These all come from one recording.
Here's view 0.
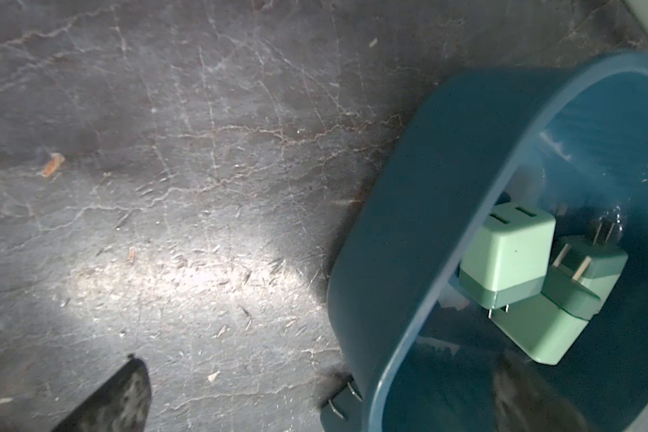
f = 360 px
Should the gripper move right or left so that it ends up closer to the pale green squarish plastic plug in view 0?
right
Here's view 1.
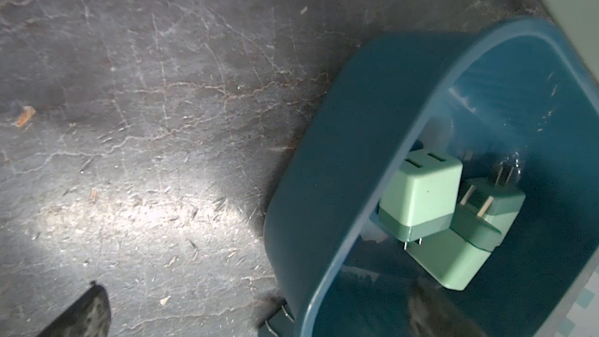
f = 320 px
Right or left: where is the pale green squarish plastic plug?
right
